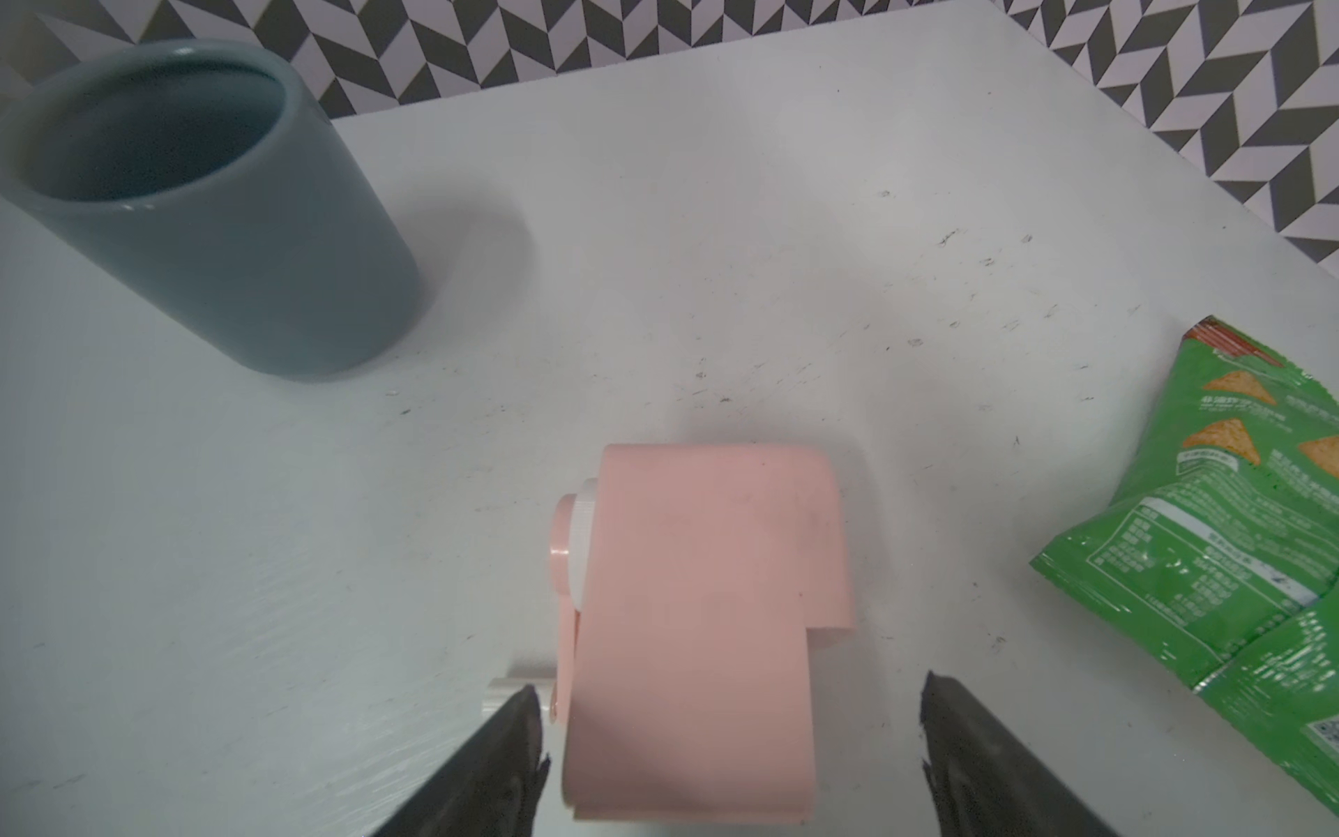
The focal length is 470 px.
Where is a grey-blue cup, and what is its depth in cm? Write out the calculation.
Location: (239, 253)
Edges: (149, 302), (305, 85)
Apparent size = sqrt((305 - 149)^2 + (302 - 85)^2) = 267 px
Real size: about 8.0 cm
Distance = focal length * real size / apparent size = 470 * 8.0 / 267 = 14.1 cm
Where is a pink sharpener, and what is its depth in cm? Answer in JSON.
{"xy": [703, 579], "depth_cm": 10.6}
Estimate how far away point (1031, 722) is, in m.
0.15
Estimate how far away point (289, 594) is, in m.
0.15
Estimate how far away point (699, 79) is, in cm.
30.6
